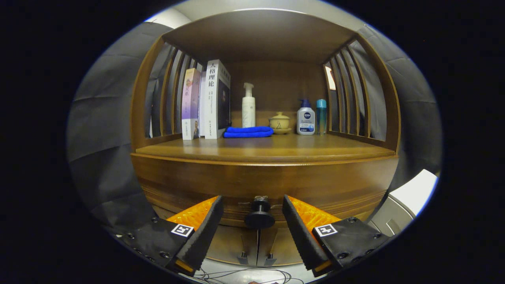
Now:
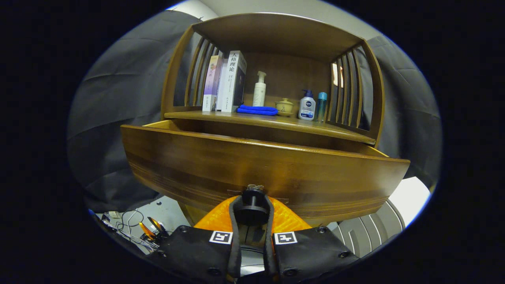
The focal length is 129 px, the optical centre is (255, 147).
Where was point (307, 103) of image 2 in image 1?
[306, 115]
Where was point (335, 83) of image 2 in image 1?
[332, 87]
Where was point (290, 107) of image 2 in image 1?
[287, 122]
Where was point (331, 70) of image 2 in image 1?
[325, 72]
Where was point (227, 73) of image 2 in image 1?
[207, 89]
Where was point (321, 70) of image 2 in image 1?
[314, 73]
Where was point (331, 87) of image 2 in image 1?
[328, 91]
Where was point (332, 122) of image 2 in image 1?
[335, 132]
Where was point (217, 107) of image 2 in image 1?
[200, 133]
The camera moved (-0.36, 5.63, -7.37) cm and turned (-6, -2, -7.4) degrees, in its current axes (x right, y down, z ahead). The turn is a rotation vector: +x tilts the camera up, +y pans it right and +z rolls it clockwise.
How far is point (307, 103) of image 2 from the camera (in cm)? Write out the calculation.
In image 1: (306, 115)
Lens distortion: too large to triangulate
Estimated depth ≈ 43.9 cm
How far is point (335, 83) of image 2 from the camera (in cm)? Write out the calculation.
In image 1: (332, 87)
Lens distortion: too large to triangulate
Estimated depth ≈ 42.6 cm
